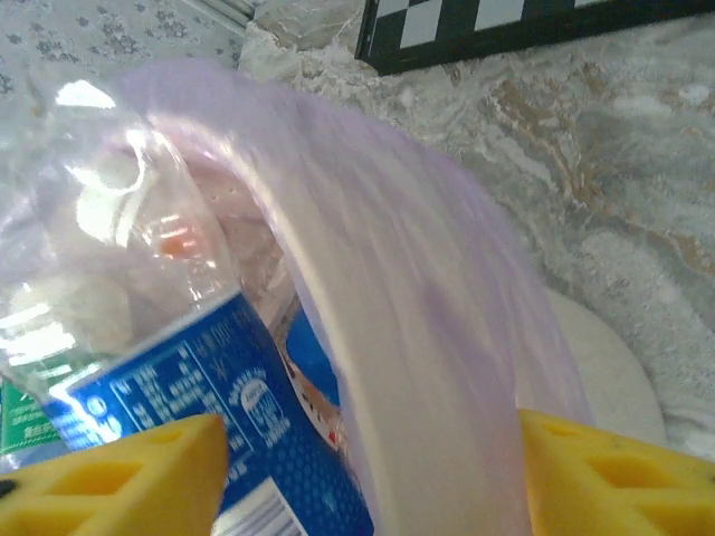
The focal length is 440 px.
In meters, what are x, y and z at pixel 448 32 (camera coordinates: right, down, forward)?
(0.078, -0.206, 0.379)

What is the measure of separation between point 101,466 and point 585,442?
8.0cm

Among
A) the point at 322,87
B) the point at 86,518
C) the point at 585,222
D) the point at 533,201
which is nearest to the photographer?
the point at 86,518

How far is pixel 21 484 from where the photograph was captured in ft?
0.20

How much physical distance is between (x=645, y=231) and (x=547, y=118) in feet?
0.39

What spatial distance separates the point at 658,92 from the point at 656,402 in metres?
0.21

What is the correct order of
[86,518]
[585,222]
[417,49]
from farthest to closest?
1. [417,49]
2. [585,222]
3. [86,518]

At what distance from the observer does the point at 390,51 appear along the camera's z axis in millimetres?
423

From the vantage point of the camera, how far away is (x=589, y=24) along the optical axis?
0.31 metres

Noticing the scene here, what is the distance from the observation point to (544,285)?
33.7 centimetres

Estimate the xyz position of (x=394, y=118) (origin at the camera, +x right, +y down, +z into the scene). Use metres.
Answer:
(0.038, -0.159, 0.462)

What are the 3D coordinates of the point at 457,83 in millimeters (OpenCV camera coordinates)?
(94, -177, 414)

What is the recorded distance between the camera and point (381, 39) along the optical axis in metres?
0.43

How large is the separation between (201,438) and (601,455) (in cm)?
6.9

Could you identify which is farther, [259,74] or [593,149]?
[259,74]

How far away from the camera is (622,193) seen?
1.011 feet

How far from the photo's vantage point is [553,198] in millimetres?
341

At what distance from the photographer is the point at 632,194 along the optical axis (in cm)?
30.4

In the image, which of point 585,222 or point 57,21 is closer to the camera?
point 585,222

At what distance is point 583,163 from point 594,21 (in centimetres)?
9.8

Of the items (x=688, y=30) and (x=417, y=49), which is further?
(x=417, y=49)

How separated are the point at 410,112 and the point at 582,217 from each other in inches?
8.23

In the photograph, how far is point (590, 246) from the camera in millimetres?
318
